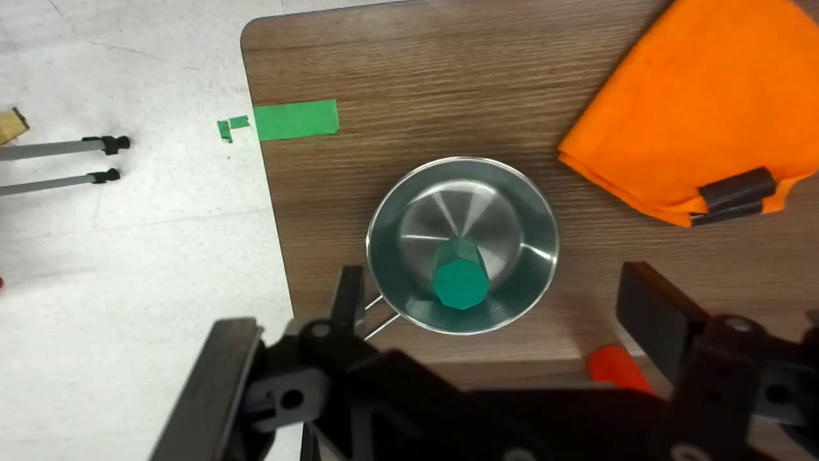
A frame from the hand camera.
Operator: Along its longest axis, how long is the green block at 462,279, in centimetres? Digits only.
Robot: 5.2
Operator: Can you tell whether the green block at 462,279 is broader than 6cm? (Y/N)
Robot: N
